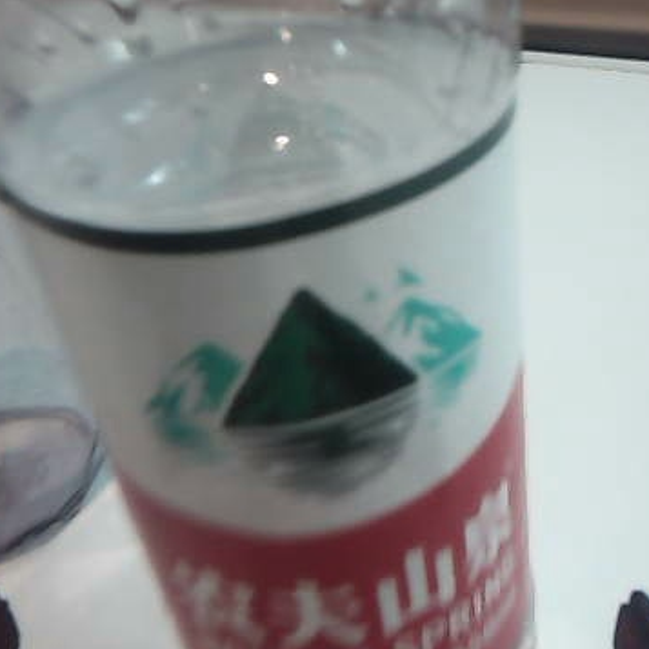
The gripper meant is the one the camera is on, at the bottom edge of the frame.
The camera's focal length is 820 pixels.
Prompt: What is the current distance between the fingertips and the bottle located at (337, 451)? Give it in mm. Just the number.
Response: 20

